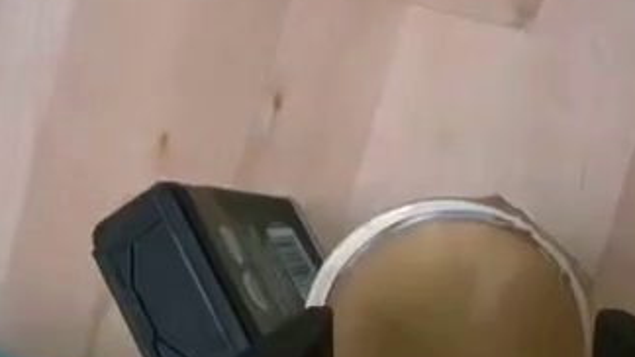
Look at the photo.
What is the depth value of the dark tin at (x=198, y=277)?
(A) 16.8 centimetres
(B) 27.8 centimetres
A
The tan round cylinder at (x=457, y=348) or the point at (x=114, y=254): which one is farther away from the camera?
(A) the point at (x=114, y=254)
(B) the tan round cylinder at (x=457, y=348)
A
Give me the depth of the point at (x=408, y=283).
(A) 22.3 centimetres
(B) 6.4 centimetres
(C) 41.5 centimetres
(D) 12.0 centimetres
D
